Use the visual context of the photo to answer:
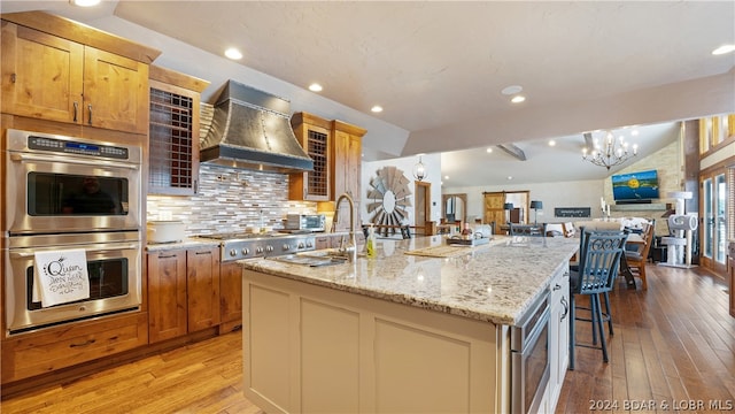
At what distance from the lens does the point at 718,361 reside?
2381mm

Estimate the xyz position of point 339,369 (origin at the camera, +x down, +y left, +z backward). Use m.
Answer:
(0.67, 0.12, -1.30)

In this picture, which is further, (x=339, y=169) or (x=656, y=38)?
(x=339, y=169)

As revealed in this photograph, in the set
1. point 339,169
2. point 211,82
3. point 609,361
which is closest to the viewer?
point 609,361

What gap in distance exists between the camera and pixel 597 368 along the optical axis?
2297mm

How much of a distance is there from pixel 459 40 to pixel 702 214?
24.6 feet

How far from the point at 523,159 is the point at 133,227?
10.7m

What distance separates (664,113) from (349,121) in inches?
145

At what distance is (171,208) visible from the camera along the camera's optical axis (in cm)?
302

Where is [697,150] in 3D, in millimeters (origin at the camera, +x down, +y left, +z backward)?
(-1216, -7060, -6785)

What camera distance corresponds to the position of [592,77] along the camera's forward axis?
325 cm

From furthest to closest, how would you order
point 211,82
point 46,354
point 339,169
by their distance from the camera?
point 339,169 → point 211,82 → point 46,354

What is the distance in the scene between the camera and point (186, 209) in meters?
3.12

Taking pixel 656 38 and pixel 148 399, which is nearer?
pixel 148 399

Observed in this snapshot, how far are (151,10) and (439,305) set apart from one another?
2.68m

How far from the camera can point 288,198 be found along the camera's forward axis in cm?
407

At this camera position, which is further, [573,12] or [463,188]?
[463,188]

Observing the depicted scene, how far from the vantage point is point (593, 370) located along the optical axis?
2.27 metres

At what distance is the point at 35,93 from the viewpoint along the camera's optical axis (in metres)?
1.94

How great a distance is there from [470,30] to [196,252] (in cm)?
282

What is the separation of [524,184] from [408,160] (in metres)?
7.28

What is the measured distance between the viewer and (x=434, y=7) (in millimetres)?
2143

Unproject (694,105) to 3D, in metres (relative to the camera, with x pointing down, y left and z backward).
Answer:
(-1.07, -3.44, -3.34)
